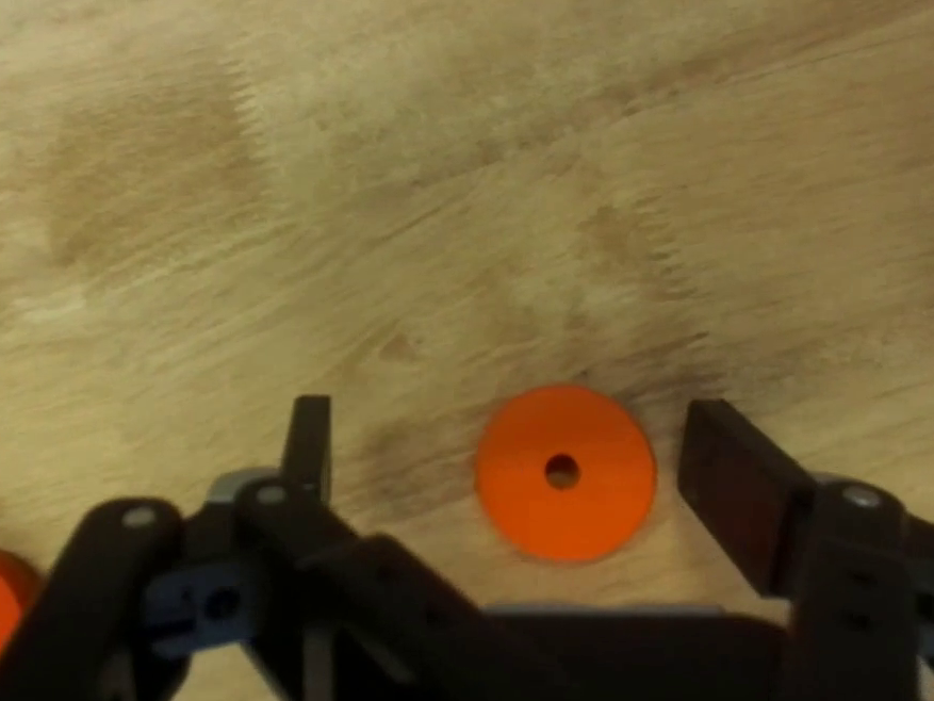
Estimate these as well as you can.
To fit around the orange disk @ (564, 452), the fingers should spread four centimetres.
